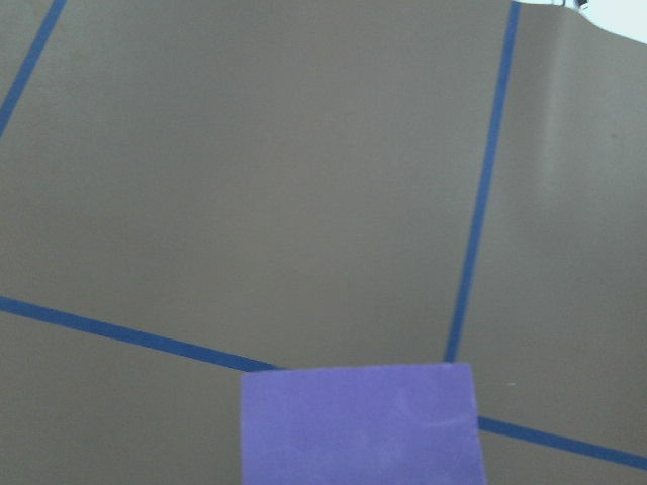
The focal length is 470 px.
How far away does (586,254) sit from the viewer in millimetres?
409

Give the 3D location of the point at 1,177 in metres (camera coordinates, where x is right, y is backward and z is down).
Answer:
(-0.246, -0.358, -0.052)

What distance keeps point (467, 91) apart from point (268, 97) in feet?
0.592

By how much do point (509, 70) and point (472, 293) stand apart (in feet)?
0.706

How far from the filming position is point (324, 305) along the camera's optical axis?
37.0 centimetres

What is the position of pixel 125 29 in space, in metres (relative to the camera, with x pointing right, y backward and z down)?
(-0.167, -0.396, -0.182)

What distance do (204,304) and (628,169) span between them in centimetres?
39.7

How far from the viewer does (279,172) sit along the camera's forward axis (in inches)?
15.28

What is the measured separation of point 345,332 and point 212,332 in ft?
0.333

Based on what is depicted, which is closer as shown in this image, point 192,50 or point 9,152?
point 9,152

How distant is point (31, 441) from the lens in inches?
12.73

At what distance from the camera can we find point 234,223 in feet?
1.227

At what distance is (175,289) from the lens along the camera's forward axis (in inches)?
14.08

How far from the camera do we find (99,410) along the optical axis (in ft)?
1.093

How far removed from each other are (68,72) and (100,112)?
0.146 ft

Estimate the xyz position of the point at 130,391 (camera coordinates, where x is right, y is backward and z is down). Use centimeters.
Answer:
(-13.9, -33.8, 10.6)

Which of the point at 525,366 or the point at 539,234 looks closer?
the point at 525,366

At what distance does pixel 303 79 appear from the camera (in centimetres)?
40.8

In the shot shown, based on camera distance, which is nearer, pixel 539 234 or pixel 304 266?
pixel 304 266

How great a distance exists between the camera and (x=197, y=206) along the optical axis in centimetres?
37.3

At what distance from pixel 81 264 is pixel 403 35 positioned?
33.8 cm
